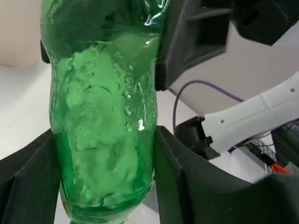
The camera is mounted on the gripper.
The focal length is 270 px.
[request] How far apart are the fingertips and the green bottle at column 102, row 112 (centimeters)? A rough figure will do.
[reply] 4
